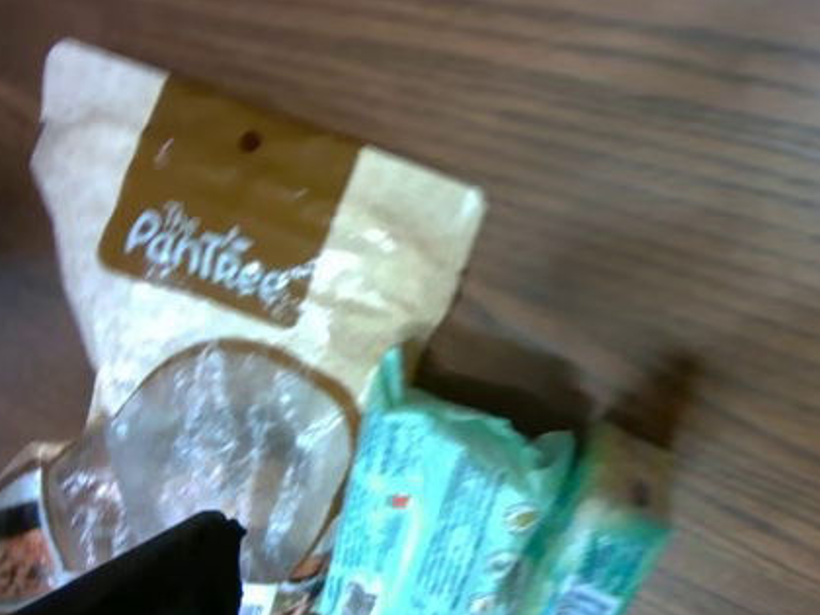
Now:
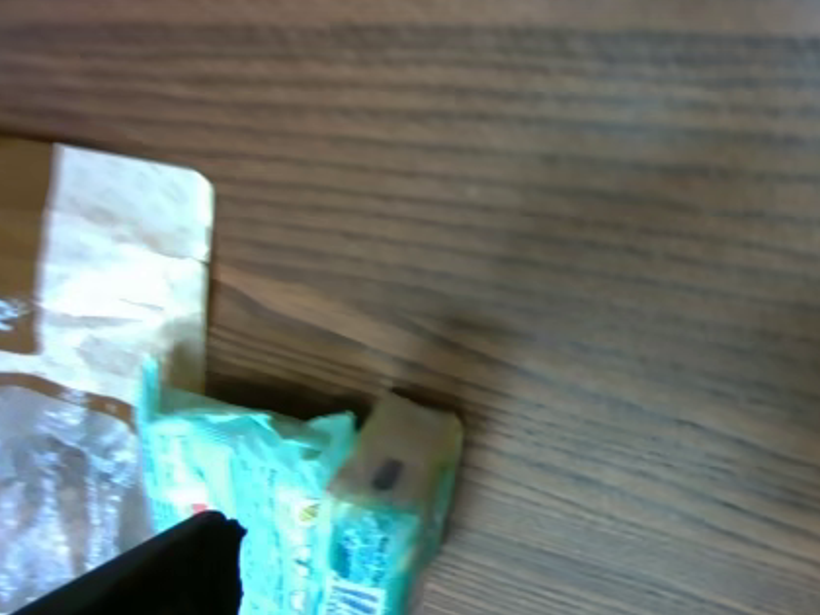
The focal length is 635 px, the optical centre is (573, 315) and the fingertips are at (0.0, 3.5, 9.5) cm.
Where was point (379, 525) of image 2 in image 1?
[640, 538]
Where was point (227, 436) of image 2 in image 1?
[462, 435]
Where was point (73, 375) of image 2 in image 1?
[312, 354]
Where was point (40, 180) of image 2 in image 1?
[341, 173]
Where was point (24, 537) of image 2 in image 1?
[214, 501]
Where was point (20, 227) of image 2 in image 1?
[311, 211]
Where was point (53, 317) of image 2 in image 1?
[316, 297]
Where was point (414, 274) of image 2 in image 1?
[658, 316]
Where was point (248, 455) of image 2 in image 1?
[480, 456]
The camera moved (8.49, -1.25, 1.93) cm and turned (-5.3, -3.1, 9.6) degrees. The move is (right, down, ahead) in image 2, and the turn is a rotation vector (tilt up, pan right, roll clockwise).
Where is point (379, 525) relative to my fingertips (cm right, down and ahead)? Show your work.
Match in image 1: (640, 538)
Lens distortion: small
Without the rotation = (640, 538) rotated by (5.3, 3.1, -9.6) degrees = (703, 459)
Disparity in x = 703 - 379 = 324 px
Pixels from centre = 703 - 573 = 130 px
Depth = (focal length * move right - pixels from centre * move ahead) / disparity = (635 * 8.49 - 130 * 1.93) / 324 = (5391.15 - 250.9) / 324 = 5140.25 / 324 = 15.9 cm
Right of the camera = (x - centre x) * depth / focal length = (379 - 573) * 15.9 / 635 = -4.9 cm
Down from the camera = (y - centre y) * depth / focal length = (525 - 315) * 15.9 / 635 = 5.3 cm
Offset = (right, down, depth) - fingertips = (-4.9, 5.3, 15.9) - (0.0, 3.5, 9.5) = (-4.9, 1.8, 6.4) cm
Would the fingertips close on that exact spot? no
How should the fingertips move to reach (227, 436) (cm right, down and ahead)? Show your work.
Match in image 1: (462, 435)
Lens distortion: small
Without the rotation = (462, 435) rotated by (5.3, 3.1, -9.6) degrees = (514, 388)
Disparity in x = 514 - 227 = 287 px
Pixels from centre = 514 - 573 = -59 px
Depth = (focal length * move right - pixels from centre * move ahead) / disparity = (635 * 8.49 - (-59) * 1.93) / 287 = (5391.15 - (-113.87)) / 287 = 5505.02 / 287 = 19.2 cm
Right of the camera = (x - centre x) * depth / focal length = (227 - 573) * 19.2 / 635 = -10.5 cm
Down from the camera = (y - centre y) * depth / focal length = (436 - 315) * 19.2 / 635 = 3.7 cm
Offset = (right, down, depth) - fingertips = (-10.5, 3.7, 19.2) - (0.0, 3.5, 9.5) = (-10.5, 0.2, 9.7) cm
Would the fingertips close on that exact spot? no
